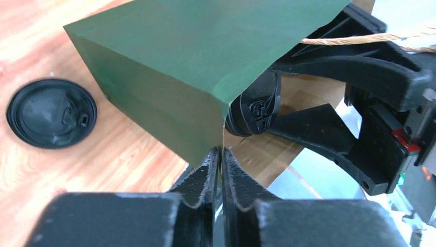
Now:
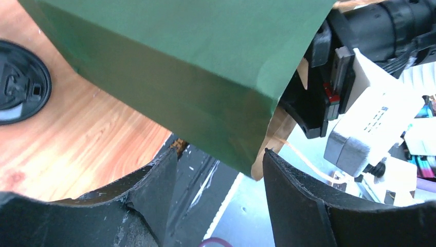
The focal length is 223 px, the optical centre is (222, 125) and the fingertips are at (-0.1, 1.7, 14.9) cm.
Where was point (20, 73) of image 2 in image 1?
[74, 106]
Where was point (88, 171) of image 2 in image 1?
[118, 190]
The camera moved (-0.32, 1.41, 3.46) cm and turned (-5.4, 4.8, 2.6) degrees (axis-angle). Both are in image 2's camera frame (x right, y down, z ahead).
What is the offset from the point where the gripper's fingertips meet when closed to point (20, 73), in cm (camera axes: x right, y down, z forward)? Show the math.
Match in image 1: (74, 106)
Lens distortion: small
Corrected for the turn = (74, 106) rotated by (5.4, -4.8, -2.6) degrees = (42, 90)
Disparity in x = 42 − 20 = 22 px
Pixels from centre = 42 − 222 = -180 px
Depth = (focal length × move right − pixels from centre × move ahead) ÷ disparity = (223 × (-0.32) − (-180) × 3.46) ÷ 22 = (-71.36 − (-622.8)) ÷ 22 = 551.44 ÷ 22 = 25.1 cm
Right of the camera ≈ -23.0 cm
Down from the camera ≈ -6.0 cm
From the fingertips = (right, down, depth) − fingertips = (-23.0, -6.0, 25.1) − (-0.1, 1.7, 14.9) = (-22.9, -7.7, 10.2) cm
Between the fingers? no
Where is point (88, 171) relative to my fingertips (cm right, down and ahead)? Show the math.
Match in image 1: (118, 190)
Lens distortion: small, but there's too little parallax to triangulate reliably
Depth by eye ≈ 28.8 cm
Right of the camera ≈ -17.5 cm
Down from the camera ≈ 6.0 cm
From the fingertips = (right, down, depth) − fingertips = (-17.5, 6.0, 28.8) − (-0.1, 1.7, 14.9) = (-17.4, 4.3, 13.9) cm
Between the fingers? no
